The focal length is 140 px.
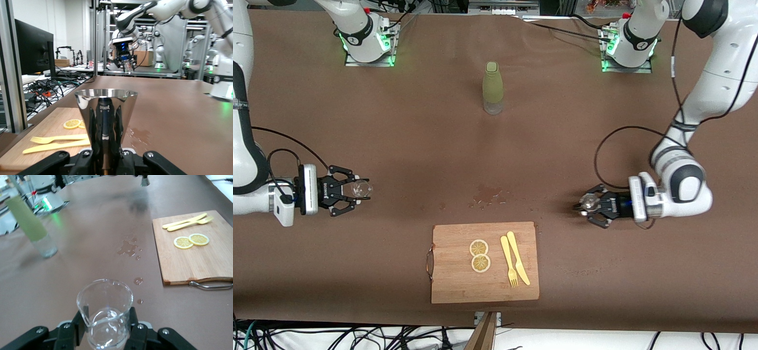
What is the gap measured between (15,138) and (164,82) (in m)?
1.22

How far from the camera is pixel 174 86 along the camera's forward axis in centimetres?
121.4

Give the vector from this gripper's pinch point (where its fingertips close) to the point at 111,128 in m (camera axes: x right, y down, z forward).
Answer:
(0.006, -0.033, -0.059)

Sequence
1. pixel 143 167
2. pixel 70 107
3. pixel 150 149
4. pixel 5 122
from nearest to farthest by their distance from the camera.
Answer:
pixel 143 167 < pixel 150 149 < pixel 5 122 < pixel 70 107

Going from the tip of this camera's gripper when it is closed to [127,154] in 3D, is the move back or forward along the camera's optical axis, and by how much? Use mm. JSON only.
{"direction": "back", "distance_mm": 48}

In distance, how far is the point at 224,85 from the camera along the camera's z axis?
86.0 cm

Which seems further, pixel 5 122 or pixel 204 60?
pixel 204 60

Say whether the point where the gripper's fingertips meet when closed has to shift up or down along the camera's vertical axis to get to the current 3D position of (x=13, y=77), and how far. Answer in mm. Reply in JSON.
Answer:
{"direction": "up", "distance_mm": 94}

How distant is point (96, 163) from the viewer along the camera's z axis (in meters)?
0.11

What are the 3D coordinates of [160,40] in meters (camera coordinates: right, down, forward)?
(0.816, -0.918, 2.668)

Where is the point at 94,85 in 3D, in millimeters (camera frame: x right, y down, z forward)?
(-181, -25, 1118)

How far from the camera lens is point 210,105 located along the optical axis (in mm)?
767

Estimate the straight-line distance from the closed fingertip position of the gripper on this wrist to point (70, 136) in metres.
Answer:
0.27

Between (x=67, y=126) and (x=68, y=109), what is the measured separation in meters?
0.17

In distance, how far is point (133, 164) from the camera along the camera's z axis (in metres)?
0.10

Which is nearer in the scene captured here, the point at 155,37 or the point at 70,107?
the point at 70,107

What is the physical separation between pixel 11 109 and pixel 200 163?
1.764 ft

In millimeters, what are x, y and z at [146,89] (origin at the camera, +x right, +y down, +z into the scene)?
(213, 6, 1060)

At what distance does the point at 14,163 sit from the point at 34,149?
4.6 centimetres

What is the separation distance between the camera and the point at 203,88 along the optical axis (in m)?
1.17

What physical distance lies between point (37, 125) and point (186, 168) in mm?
448

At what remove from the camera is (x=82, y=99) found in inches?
4.17

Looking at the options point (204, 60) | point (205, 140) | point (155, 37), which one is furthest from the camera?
point (155, 37)

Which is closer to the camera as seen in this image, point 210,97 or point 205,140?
point 205,140

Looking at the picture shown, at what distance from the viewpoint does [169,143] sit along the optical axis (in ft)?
1.38

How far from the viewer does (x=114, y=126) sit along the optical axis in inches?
4.16

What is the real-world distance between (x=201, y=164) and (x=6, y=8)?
625 mm
